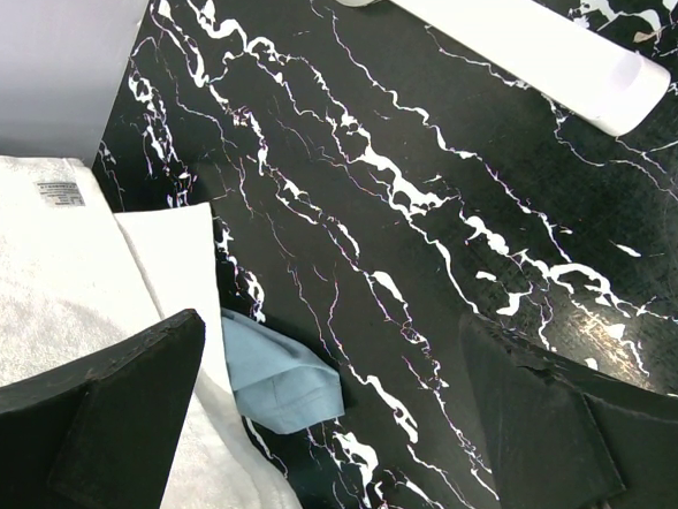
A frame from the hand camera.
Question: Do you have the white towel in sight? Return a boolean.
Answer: True

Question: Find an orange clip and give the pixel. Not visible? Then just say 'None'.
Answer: None

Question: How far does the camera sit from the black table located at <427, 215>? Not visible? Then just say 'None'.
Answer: About 26.8 centimetres

